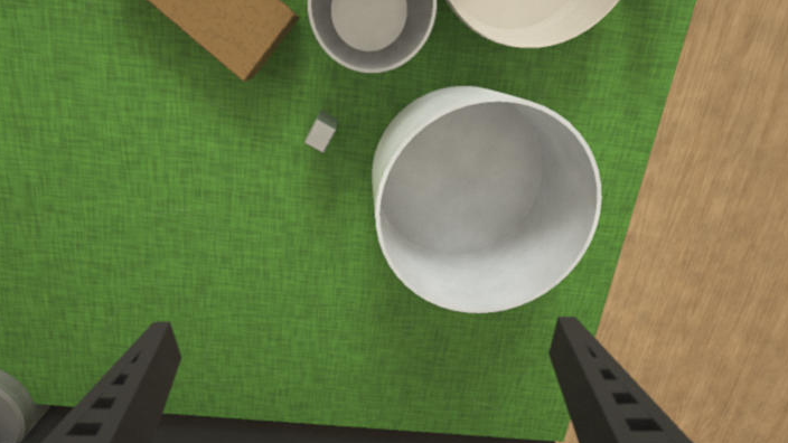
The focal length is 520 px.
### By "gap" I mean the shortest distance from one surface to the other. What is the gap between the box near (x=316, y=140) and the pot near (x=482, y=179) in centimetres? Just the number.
3.4

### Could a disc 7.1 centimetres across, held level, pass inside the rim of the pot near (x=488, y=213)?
yes

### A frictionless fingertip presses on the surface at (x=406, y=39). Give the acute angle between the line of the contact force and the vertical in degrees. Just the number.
77

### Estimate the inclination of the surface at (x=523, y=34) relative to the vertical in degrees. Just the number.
21

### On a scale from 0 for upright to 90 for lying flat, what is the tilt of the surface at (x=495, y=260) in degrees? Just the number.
1

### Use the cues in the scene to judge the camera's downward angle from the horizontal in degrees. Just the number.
71

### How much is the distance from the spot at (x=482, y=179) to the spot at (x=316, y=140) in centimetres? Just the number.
13.9

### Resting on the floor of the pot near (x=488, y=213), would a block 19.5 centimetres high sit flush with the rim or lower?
no

